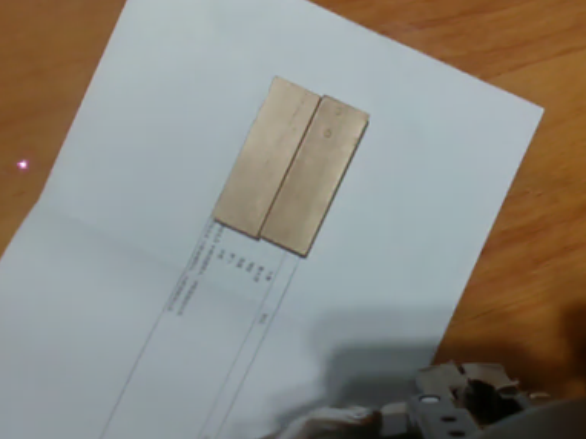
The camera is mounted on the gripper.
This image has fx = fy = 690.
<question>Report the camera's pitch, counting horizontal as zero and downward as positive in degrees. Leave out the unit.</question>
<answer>86</answer>
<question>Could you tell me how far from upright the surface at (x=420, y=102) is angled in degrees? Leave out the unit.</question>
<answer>90</answer>
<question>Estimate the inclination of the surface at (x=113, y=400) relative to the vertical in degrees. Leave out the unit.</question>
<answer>90</answer>
